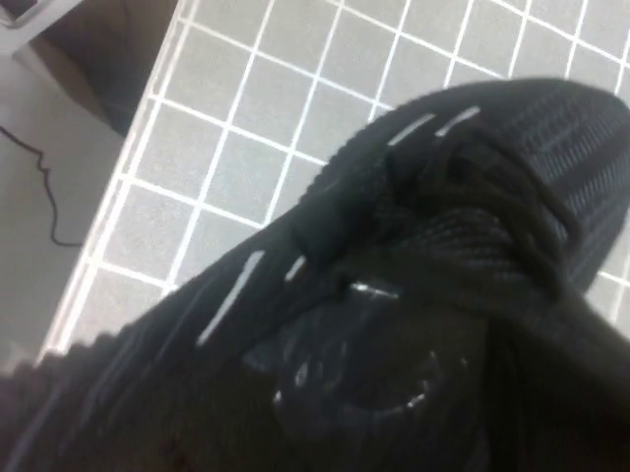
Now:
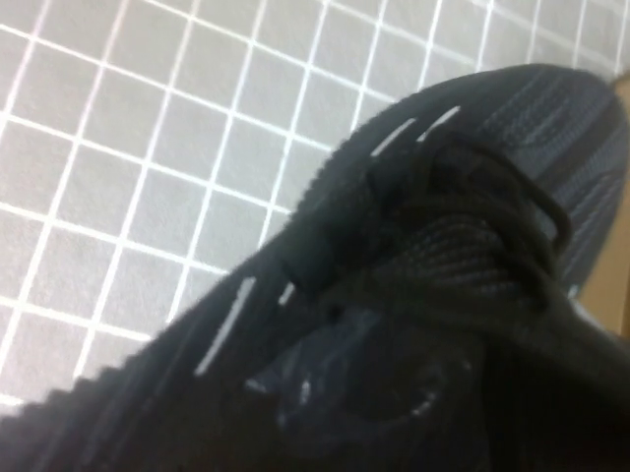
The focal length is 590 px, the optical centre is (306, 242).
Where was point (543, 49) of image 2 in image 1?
out of view
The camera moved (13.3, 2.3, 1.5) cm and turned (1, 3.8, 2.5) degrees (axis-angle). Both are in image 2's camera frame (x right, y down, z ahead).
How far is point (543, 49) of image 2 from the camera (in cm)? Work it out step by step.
In image 1: out of view, so can't triangulate
Depth ≈ 46.0 cm
